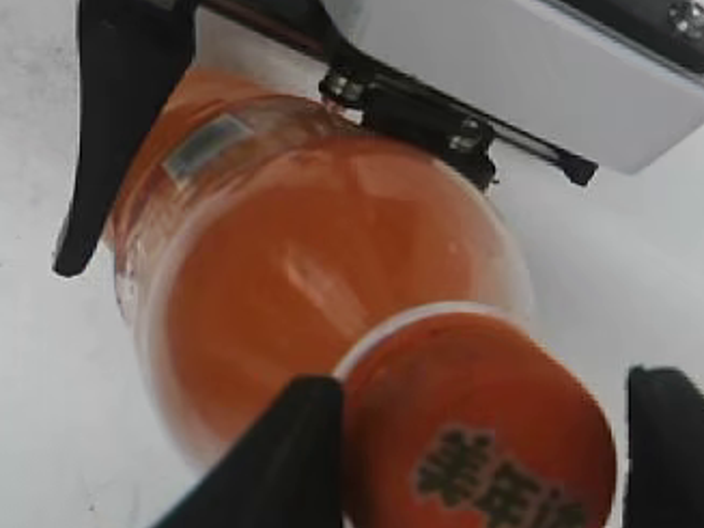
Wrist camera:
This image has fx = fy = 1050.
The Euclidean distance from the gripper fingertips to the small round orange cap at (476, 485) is 1.6 centimetres.
